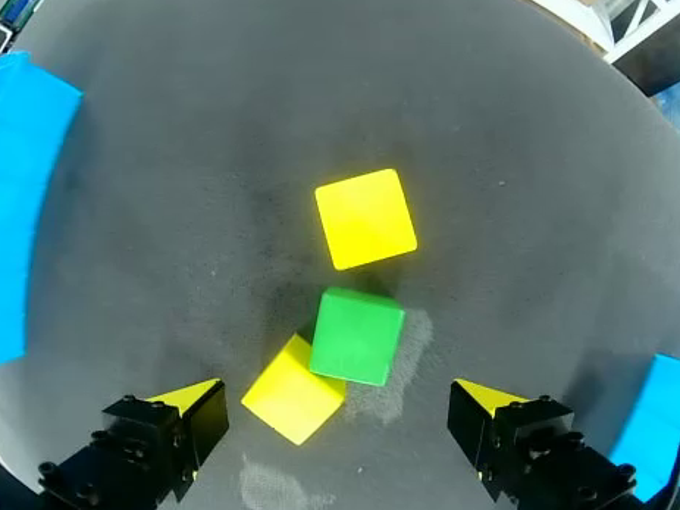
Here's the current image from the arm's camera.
* **farther of the yellow cube at [293, 391] and the point at [370, 428]:** the point at [370, 428]
* **greater camera distance (the green cube at [357, 335], the point at [315, 146]):** the point at [315, 146]
* **viewer distance to the point at [315, 409]:** 10.4 centimeters
* **the point at [448, 309] distance from viewpoint:** 12.7 centimeters
* **the point at [194, 382] distance to camera:** 13.5 centimeters
* **Euclidean distance the green cube at [357, 335] to the yellow cube at [293, 391]:** 3.2 centimeters
* **the point at [416, 256] observed depth:** 12.8 centimeters
